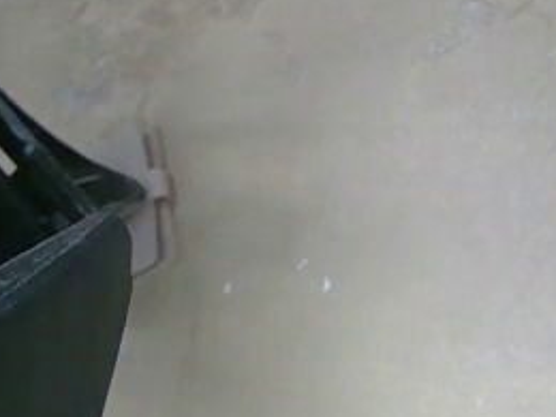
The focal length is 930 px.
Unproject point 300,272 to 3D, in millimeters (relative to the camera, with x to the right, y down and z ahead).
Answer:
(14, 35, 533)

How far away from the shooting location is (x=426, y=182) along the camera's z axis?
1.625 ft

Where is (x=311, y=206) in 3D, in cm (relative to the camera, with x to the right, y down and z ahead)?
(2.1, -0.2, 54.0)

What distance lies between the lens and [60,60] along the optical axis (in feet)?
2.400

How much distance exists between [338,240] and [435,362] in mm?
93

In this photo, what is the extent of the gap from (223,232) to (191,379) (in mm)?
88

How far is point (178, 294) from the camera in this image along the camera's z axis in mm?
587

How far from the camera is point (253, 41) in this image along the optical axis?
606 millimetres

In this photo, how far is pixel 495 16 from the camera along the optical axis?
494 mm

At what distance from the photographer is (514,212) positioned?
0.458m

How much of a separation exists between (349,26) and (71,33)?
10.36 inches

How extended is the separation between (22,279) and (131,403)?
0.485m

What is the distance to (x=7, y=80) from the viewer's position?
76.6 cm

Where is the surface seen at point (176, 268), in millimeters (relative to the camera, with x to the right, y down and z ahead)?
(-60, 36, 594)

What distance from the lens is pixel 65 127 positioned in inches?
27.64

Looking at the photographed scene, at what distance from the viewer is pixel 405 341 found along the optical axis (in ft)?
1.572
